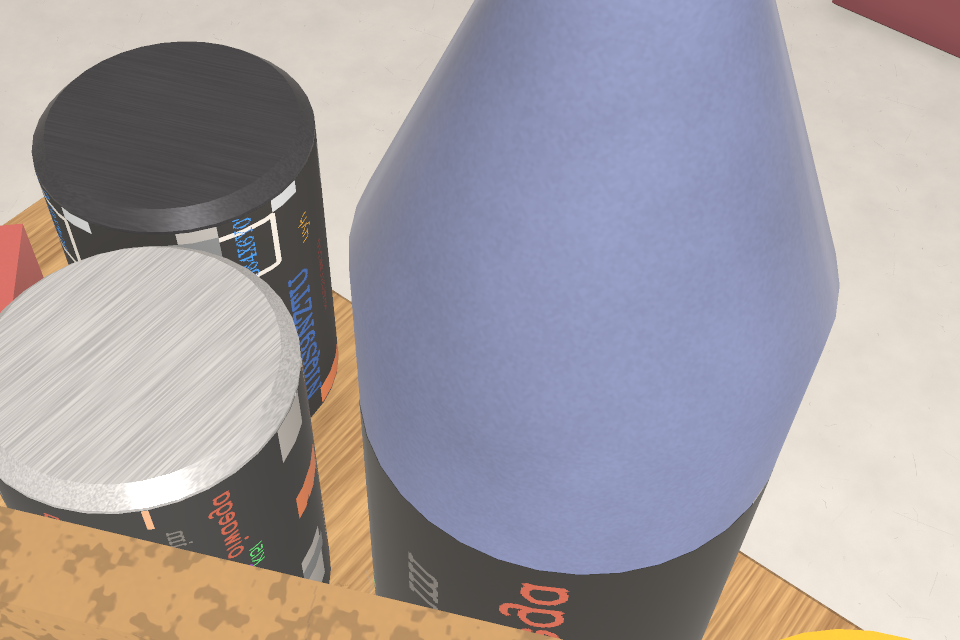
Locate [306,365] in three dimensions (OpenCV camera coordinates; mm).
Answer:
(-53, 14, 360)

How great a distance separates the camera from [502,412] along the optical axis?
6.30 inches

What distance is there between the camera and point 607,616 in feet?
0.657

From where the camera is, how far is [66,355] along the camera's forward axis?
261 mm

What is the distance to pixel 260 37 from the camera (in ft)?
4.844

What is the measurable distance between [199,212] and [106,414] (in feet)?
0.206

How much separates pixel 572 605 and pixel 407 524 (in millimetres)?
31

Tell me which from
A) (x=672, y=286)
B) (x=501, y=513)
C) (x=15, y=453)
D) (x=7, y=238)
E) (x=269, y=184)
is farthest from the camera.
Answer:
(x=7, y=238)

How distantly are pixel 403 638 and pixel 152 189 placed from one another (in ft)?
0.695

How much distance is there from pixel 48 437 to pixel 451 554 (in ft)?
0.333

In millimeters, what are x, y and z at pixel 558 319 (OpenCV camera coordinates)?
(10, 0, 152)

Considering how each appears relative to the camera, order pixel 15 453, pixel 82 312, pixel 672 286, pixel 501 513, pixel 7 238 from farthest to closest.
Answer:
pixel 7 238, pixel 82 312, pixel 15 453, pixel 501 513, pixel 672 286

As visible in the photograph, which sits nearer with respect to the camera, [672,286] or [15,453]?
[672,286]

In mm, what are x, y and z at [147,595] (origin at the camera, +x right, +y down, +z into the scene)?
(-30, 25, 108)

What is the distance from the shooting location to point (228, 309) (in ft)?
0.890

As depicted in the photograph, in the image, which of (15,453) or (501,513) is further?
(15,453)

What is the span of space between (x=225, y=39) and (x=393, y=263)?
138.4 centimetres

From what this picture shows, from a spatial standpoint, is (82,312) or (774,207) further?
(82,312)

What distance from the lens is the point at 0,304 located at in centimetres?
37.1

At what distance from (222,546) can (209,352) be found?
0.144 feet

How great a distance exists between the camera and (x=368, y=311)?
0.565 feet

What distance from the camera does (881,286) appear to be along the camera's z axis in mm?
1246

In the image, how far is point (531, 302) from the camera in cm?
15.2
